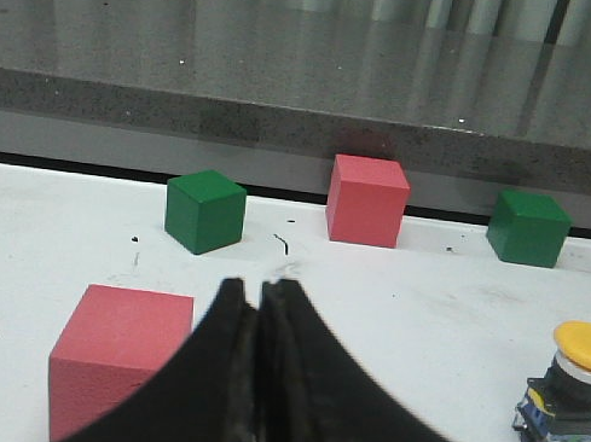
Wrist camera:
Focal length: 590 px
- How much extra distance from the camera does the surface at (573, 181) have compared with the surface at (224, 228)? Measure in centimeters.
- 9.8 centimeters
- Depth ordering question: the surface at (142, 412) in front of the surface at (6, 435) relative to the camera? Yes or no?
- yes
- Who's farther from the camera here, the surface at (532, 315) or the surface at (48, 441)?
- the surface at (532, 315)
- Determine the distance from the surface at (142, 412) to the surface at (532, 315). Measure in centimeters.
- 45.3 centimeters
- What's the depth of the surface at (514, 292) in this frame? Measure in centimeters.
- 50.1 centimeters
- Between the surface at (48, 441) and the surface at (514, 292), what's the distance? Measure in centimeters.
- 36.6 centimeters
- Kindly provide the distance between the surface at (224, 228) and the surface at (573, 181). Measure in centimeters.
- 34.0 centimeters
